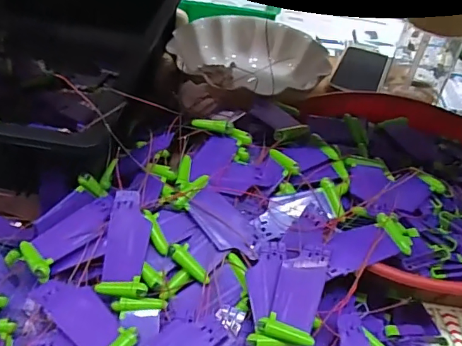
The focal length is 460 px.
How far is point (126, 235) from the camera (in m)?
0.39
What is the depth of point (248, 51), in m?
0.63
